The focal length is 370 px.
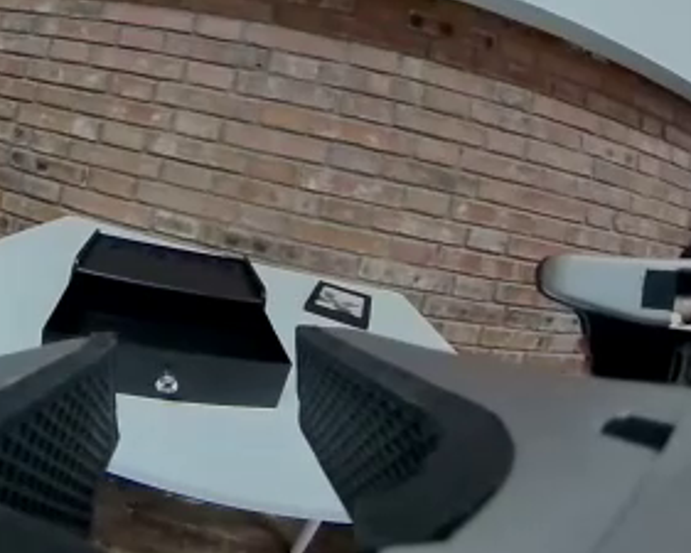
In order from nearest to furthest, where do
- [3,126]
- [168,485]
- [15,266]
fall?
[168,485], [15,266], [3,126]

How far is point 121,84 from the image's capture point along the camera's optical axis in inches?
24.90

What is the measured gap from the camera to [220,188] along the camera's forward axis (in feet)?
2.503

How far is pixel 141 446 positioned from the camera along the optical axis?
286 millimetres

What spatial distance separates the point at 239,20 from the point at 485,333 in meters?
0.971

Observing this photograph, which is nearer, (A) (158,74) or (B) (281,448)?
(B) (281,448)

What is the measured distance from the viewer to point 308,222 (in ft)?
2.732

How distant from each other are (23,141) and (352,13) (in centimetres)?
86.0

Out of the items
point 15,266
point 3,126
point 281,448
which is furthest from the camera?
point 3,126

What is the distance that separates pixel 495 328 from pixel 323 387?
100.1cm

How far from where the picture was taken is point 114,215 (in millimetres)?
728

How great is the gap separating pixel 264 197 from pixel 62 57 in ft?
1.960

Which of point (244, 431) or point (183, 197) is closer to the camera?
point (244, 431)

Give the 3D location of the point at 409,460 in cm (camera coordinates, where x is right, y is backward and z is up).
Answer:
(1.6, -9.3, -4.3)

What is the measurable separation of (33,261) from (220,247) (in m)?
0.411

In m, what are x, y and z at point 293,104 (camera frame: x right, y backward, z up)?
(-0.095, -0.741, 0.363)

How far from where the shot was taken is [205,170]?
0.743 metres

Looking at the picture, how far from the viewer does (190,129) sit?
70.5 cm

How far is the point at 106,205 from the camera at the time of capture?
28.19 inches

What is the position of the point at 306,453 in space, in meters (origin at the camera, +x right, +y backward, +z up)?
(-0.028, -0.359, -0.165)

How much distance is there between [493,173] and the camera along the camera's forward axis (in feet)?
2.955

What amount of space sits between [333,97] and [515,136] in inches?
18.18

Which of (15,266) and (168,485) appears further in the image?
(15,266)
